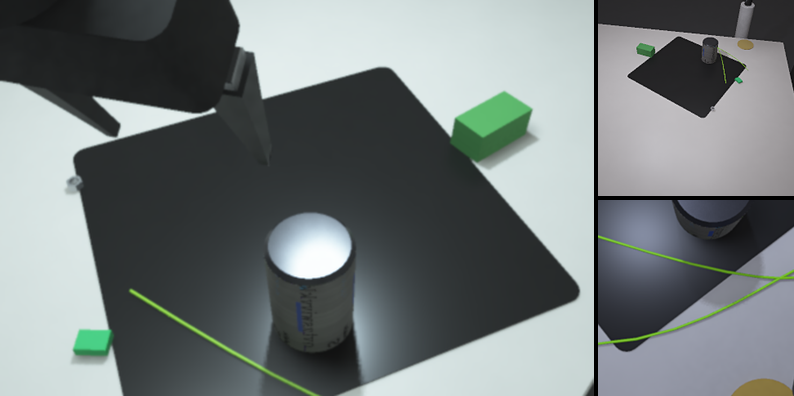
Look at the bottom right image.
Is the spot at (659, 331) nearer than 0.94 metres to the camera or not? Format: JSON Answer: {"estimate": true}
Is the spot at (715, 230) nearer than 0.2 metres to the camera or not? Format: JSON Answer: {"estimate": false}
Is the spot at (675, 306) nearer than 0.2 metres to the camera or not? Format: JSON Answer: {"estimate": false}
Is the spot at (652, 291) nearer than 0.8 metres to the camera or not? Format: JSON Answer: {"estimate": true}
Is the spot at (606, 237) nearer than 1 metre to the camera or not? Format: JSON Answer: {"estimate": true}
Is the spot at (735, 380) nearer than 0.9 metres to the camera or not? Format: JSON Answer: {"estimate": true}
